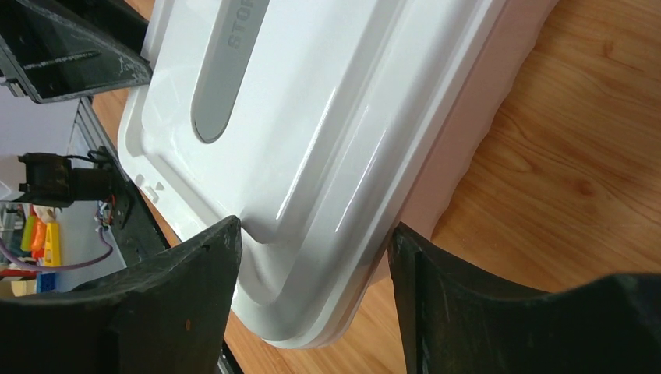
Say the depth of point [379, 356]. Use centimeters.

Estimated at 28.6 centimeters.

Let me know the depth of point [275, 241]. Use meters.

Maybe 0.144 meters.

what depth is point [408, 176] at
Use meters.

Somewhere near 0.120 meters.

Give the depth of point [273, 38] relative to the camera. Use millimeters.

151 millimeters.

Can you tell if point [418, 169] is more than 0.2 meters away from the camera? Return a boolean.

false

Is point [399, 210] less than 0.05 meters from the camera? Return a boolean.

false

